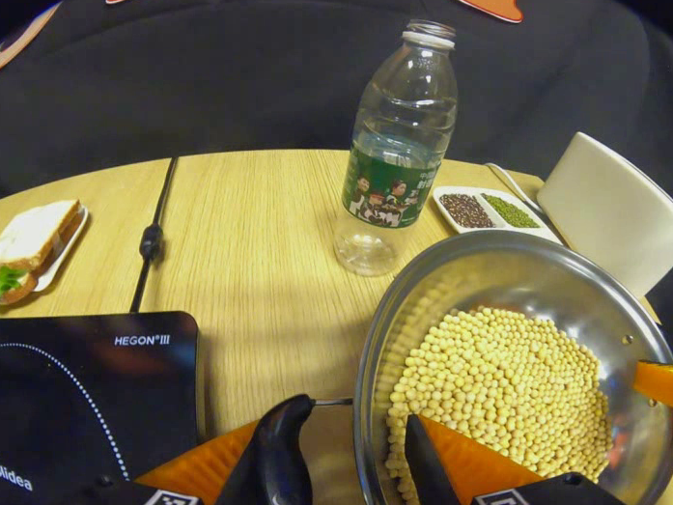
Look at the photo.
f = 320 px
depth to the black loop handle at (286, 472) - 0.08 m.
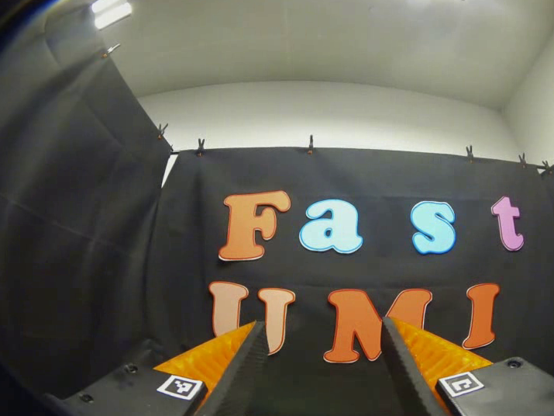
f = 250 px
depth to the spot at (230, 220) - 0.87 m.
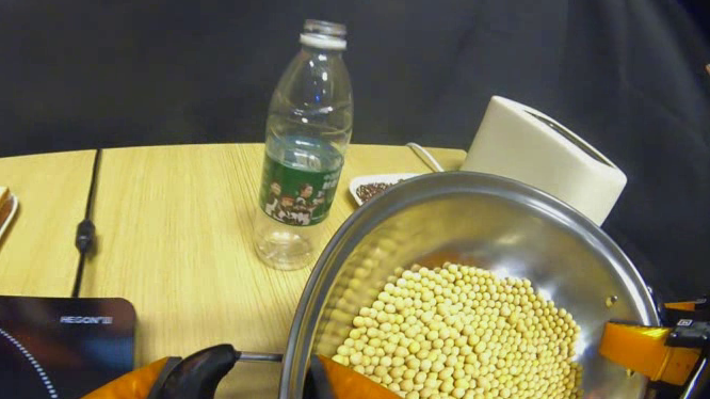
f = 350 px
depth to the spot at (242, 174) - 0.36 m.
